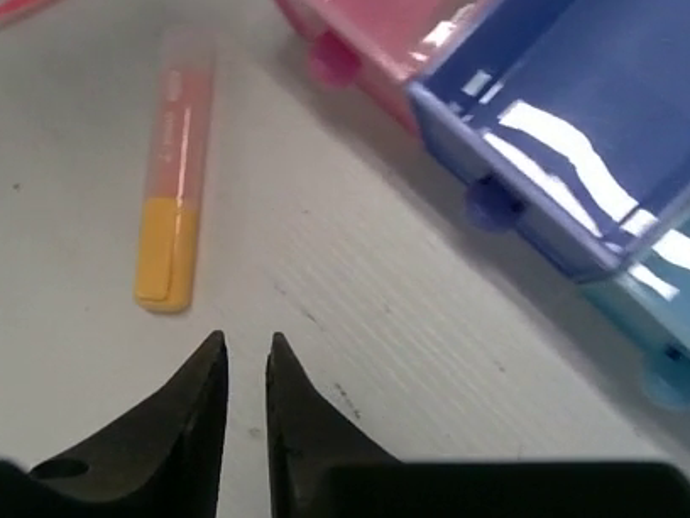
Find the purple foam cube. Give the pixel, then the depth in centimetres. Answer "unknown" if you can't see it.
unknown
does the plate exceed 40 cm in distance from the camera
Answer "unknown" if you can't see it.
unknown
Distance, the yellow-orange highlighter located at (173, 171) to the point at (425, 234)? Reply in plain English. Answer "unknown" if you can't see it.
About 10.3 cm apart.
